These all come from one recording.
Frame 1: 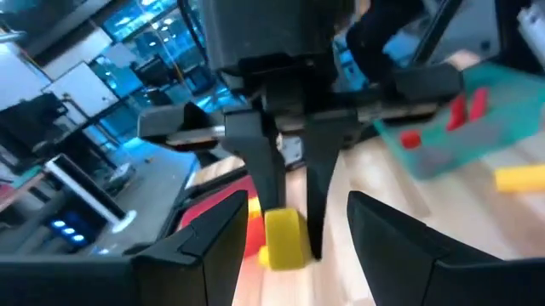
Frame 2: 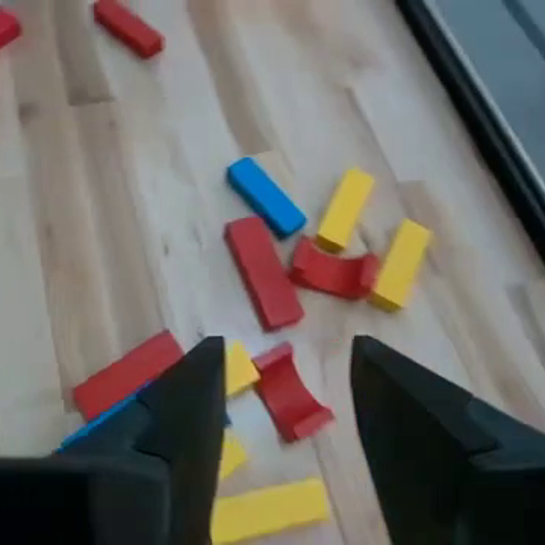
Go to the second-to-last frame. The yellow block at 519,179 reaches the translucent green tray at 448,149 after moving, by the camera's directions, 50 mm to the left, 34 mm up and 48 mm forward.
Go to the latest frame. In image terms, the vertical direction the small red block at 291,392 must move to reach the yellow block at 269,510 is down.
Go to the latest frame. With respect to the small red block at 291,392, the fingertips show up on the left side of the frame.
